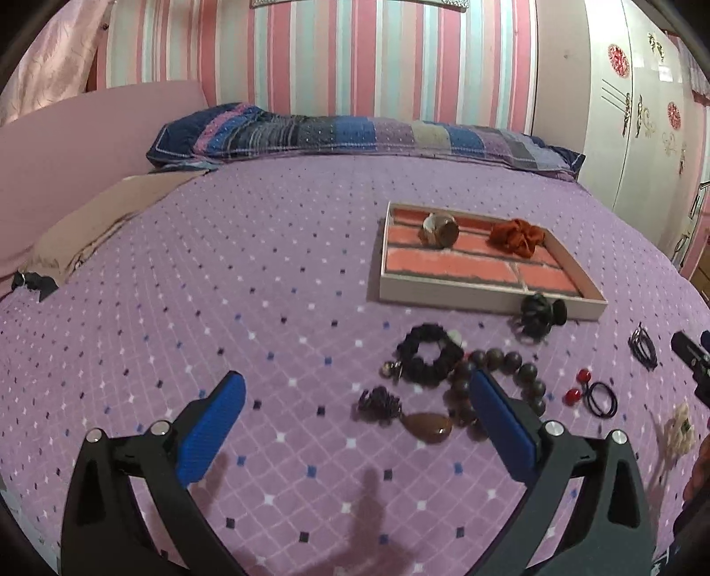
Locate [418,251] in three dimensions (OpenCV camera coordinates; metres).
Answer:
(0.096, -0.060, 0.404)

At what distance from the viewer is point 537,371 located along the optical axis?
0.733 ft

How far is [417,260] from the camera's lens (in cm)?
38.1

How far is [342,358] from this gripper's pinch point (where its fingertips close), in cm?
11.7

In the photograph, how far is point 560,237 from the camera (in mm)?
492

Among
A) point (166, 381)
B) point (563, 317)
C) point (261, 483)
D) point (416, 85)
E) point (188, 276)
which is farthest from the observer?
point (416, 85)

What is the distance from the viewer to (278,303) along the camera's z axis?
0.303 meters

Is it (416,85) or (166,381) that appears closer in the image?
(166,381)

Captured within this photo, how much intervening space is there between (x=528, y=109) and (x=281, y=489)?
2212 millimetres

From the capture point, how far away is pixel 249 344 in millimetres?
251

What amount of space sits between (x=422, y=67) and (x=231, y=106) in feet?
3.953

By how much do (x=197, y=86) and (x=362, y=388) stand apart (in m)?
2.080

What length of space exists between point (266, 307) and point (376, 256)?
0.175 meters

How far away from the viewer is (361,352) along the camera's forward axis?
9.91 inches

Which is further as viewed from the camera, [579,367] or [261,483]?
[579,367]

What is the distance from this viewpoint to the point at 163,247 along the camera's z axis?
1.371 feet

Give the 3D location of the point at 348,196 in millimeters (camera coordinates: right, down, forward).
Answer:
(-15, -215, 597)

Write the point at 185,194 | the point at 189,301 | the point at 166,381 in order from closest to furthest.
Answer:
1. the point at 166,381
2. the point at 189,301
3. the point at 185,194

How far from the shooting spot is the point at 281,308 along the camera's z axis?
0.297m

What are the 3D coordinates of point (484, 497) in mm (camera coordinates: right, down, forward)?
(93, 149, 138)

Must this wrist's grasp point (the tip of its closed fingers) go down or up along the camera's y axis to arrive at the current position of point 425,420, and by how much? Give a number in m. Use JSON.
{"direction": "down", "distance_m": 0.065}

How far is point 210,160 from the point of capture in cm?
101.5

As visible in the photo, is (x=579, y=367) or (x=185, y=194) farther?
(x=185, y=194)

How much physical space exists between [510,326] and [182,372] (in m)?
0.352

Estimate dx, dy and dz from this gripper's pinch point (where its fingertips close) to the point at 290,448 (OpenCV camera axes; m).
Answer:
(-0.048, 0.082, 0.043)

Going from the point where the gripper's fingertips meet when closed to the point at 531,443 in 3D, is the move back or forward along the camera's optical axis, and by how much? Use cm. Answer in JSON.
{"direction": "back", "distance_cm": 7.3}

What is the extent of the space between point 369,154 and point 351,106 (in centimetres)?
74.7
